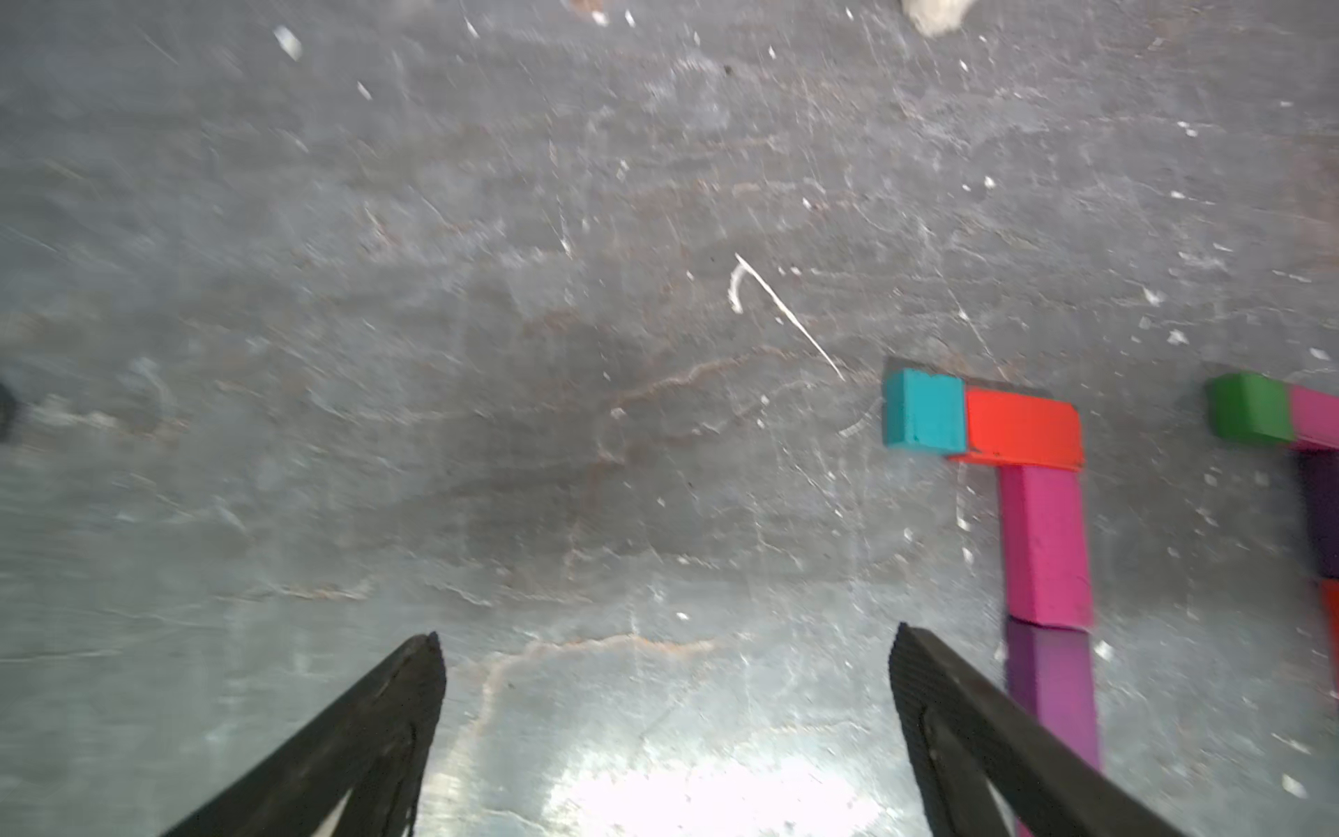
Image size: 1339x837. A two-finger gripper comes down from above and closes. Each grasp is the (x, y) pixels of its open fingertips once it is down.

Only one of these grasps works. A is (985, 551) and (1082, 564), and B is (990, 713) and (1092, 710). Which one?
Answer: A

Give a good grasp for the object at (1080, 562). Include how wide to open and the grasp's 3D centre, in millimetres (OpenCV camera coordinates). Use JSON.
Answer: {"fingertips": [[974, 529], [1086, 485]], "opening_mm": 68, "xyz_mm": [166, 45, 213]}

